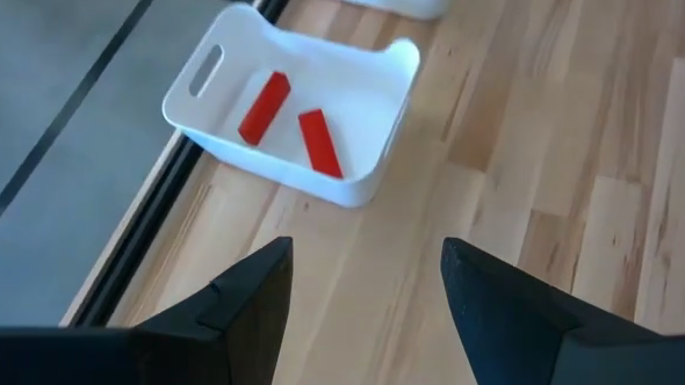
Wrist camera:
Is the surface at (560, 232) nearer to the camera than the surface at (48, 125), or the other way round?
surface at (560, 232)
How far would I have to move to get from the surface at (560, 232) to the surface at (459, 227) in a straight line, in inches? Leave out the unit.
3.2
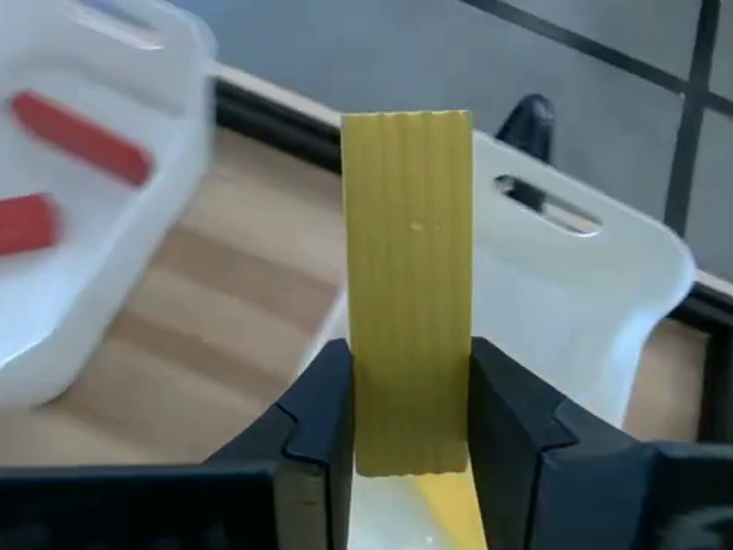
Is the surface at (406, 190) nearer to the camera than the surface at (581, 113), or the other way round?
surface at (406, 190)
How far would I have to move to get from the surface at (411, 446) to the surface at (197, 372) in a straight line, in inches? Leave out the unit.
7.3
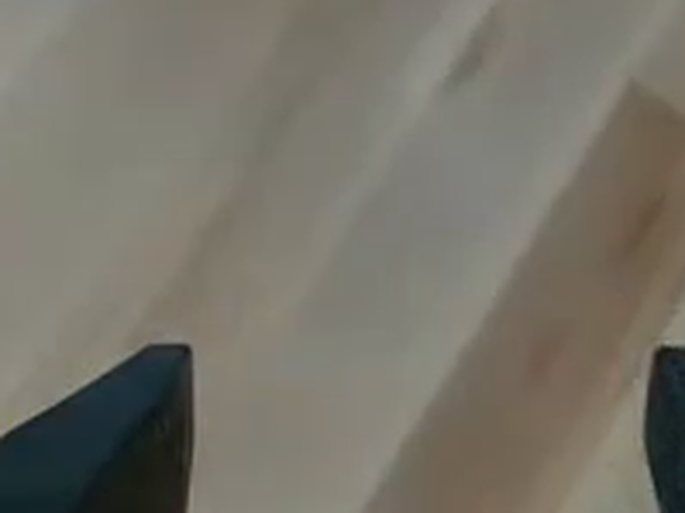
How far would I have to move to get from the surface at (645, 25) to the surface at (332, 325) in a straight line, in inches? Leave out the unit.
4.9
